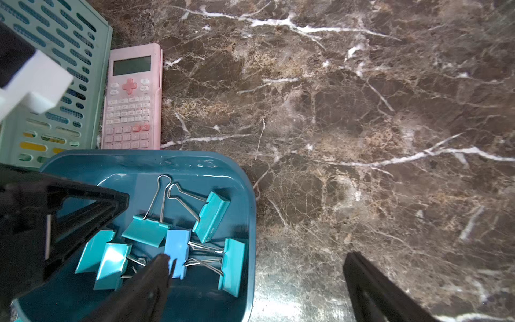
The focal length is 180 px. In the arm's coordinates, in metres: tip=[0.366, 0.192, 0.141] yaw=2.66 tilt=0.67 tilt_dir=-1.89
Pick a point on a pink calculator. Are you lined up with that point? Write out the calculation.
Pink calculator: pixel (131, 105)
Spot straight below the gripper: (269, 227)
Error right in the picture ≈ -0.185 m
Error up in the picture ≈ 0.146 m
Picture right, in the arm's axes = (cos(yaw), sin(yaw)) = (cos(2.66), sin(2.66)) = (-0.886, 0.463)
Picture up, in the arm's axes = (-sin(yaw), cos(yaw)) = (-0.463, -0.886)
Move = error right × picture right + error up × picture up = -0.185 × (-0.886, 0.463) + 0.146 × (-0.463, -0.886) = (0.096, -0.215) m
Goal = tip + move = (0.366, 0.192) + (0.096, -0.215) = (0.462, -0.023) m
Length of the move = √(0.096² + (-0.215)²) = 0.235 m
Lined up (within 0.02 m)? 0.235 ≥ 0.02, so no
